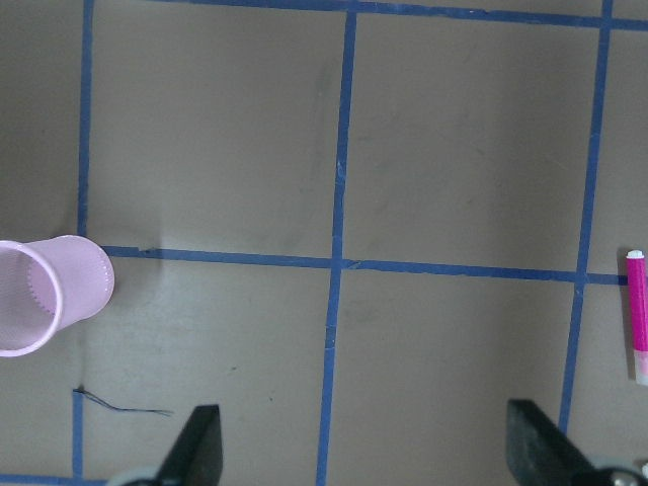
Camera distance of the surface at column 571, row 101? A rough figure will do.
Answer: 44 cm
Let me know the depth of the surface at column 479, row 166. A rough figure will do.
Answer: 45 cm
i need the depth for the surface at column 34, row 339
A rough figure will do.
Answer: 38 cm
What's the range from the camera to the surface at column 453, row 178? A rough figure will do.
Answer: 45 cm
